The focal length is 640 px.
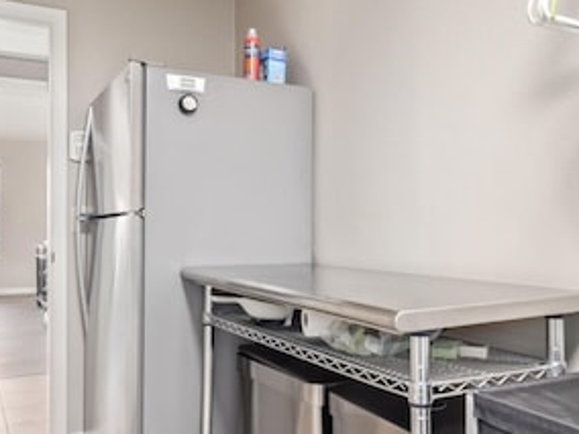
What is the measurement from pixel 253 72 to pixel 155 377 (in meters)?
1.31

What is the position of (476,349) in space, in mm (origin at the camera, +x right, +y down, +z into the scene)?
(493, 346, 1739)

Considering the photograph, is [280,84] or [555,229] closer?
[555,229]

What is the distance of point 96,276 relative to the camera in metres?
2.84

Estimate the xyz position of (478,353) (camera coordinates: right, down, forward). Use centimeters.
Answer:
(50, 35, 173)

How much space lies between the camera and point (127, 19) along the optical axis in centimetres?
327

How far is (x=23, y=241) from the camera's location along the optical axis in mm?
9642

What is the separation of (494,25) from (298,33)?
3.95ft

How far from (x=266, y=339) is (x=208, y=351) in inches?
18.2

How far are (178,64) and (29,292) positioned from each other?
7.31 meters

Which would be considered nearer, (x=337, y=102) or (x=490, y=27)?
(x=490, y=27)

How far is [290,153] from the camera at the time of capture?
2.66 metres

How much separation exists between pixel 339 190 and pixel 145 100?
2.73 feet

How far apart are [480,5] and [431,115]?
1.23 feet

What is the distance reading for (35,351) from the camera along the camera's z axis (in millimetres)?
5422

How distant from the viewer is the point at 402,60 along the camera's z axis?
87.2 inches

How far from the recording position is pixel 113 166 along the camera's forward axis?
8.43 feet

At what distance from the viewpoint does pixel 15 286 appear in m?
9.62

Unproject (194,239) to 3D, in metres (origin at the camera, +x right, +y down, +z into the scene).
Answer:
(-0.36, 0.08, 2.46)

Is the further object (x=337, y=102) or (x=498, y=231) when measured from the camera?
(x=337, y=102)

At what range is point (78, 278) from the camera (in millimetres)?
3149
